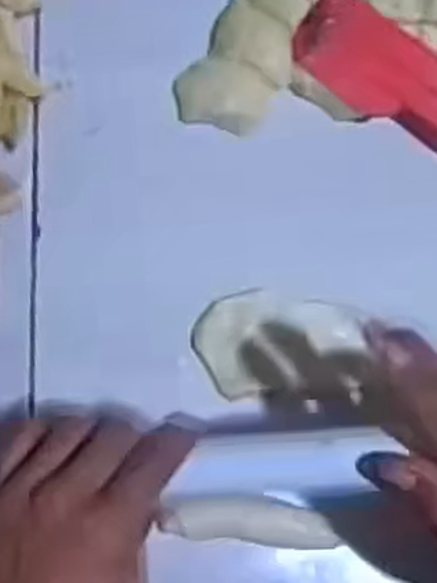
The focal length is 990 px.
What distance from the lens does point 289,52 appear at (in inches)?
21.48

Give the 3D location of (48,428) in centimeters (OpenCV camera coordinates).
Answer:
(-7.6, 6.1, 43.8)

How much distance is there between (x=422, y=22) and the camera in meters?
0.552

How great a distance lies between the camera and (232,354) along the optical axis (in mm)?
528

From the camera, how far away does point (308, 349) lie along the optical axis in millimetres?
534

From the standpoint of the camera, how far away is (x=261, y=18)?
54.6 centimetres

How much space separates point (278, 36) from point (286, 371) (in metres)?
0.181

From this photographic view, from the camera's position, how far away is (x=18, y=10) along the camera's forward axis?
532 mm

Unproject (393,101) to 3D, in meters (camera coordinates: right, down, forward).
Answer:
(0.093, -0.101, 0.542)

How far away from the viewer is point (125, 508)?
405mm

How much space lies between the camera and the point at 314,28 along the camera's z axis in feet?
1.774

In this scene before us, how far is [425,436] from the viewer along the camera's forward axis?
0.412 meters

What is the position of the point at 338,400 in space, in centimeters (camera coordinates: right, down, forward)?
(6.3, 5.8, 53.4)
